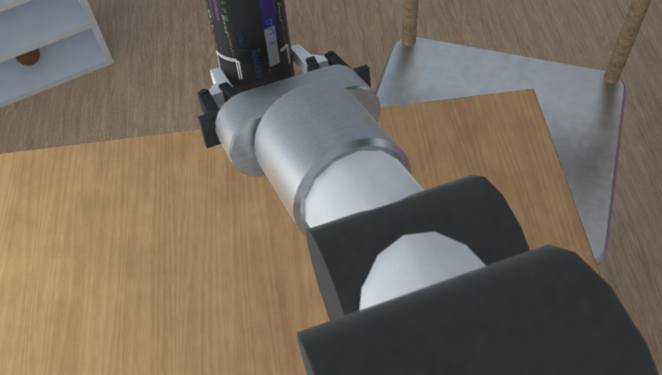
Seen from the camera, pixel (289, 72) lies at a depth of 52 cm.
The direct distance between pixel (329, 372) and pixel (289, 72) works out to 35 cm.
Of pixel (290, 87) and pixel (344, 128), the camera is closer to pixel (344, 128).
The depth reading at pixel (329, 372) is 20 cm.
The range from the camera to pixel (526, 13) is 208 cm.
